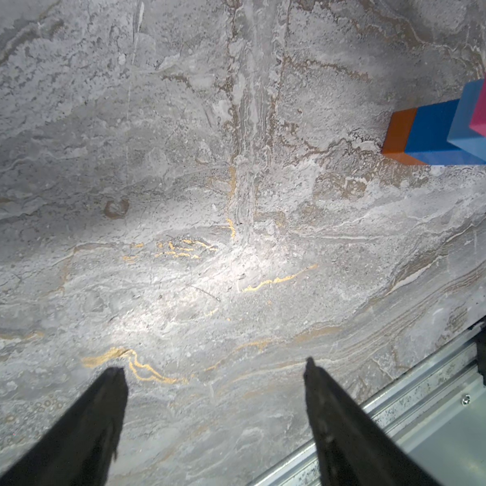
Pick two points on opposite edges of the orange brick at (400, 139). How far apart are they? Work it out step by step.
True size: about 3.8 cm
Opposite edges: (396, 112), (405, 164)
Size in pixels = sqrt((405 - 396)^2 + (164 - 112)^2) = 53 px
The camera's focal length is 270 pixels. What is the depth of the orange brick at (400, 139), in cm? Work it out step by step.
Depth = focal length * true size / size in pixels = 270 * 3.8 / 53 = 19.4 cm
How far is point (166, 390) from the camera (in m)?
0.195
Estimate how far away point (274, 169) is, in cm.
19.0
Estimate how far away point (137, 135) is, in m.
0.159
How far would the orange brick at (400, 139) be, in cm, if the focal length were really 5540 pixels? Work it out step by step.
Depth = focal length * true size / size in pixels = 5540 * 3.8 / 53 = 397.2 cm
